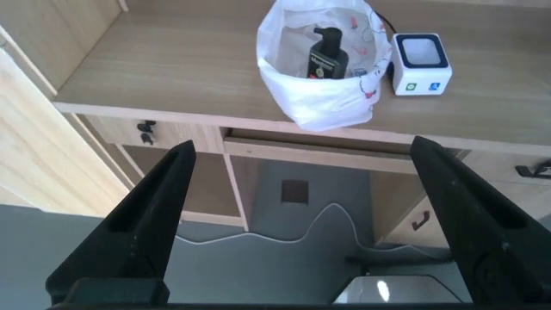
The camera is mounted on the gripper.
- point (479, 282) further from lens than point (30, 288)
(yes/no)
- No
- Which would the camera see as farther away: point (470, 230) or point (67, 249)? Use a full sentence.
- Comparing how far point (470, 230) and point (67, 249) are from the camera, the farther is point (67, 249).
- Let me check the distance from point (30, 288) to point (470, 230). Use cm. Use a full sentence.
- The distance from point (30, 288) to point (470, 230) is 140.0 centimetres.
- Between point (404, 104) and point (262, 151), which is nearer the lens? Use a full sentence.
- Point (262, 151) and point (404, 104) differ in depth, and the closer of them is point (404, 104).
- In this photo, does point (168, 88) lie less than 85 centimetres from the point the shot was taken from? (yes/no)
- Yes
